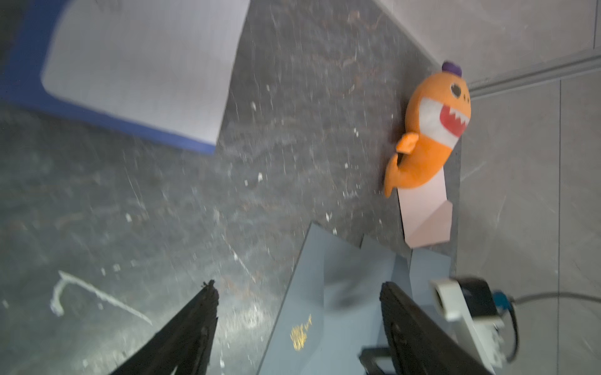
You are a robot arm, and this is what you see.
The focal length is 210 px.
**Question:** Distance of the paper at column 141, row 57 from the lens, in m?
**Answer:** Around 0.161 metres.

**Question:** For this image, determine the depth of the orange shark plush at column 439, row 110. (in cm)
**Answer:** Around 33.5 centimetres.

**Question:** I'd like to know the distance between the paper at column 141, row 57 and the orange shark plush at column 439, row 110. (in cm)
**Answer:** Around 38.7 centimetres.

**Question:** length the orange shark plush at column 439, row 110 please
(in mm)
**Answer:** Around 209 millimetres.

